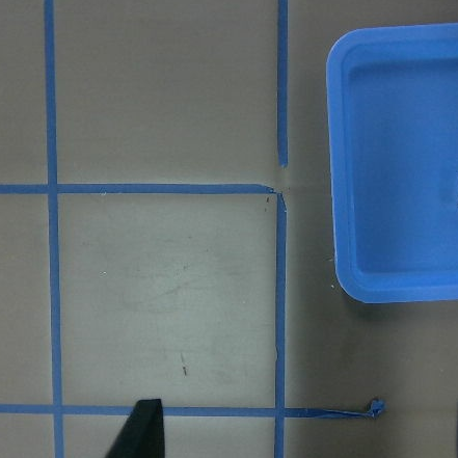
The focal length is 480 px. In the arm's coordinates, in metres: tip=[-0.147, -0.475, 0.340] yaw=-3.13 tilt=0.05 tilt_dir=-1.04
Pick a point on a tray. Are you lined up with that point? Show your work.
Tray: at (435, 104)
Spot straight below the gripper: (295, 262)
Offset right in the picture ≈ 0.144 m
Offset up in the picture ≈ 0.162 m
Picture right, in the arm's axes = (cos(yaw), sin(yaw)) = (cos(-3.13), sin(-3.13)) = (-1.000, -0.012)
Picture up, in the arm's axes = (-sin(yaw), cos(yaw)) = (0.012, -1.000)
Move = offset right · picture right + offset up · picture up = 0.144 · (-1.000, -0.012) + 0.162 · (0.012, -1.000) = (-0.142, -0.164) m
Target = tip + move = (-0.147, -0.475) + (-0.142, -0.164) = (-0.289, -0.639) m
Distance to move = √((-0.142)² + (-0.164)²) = 0.217 m
Lined up (within 0.02 m)? 0.217 ≥ 0.02, so no
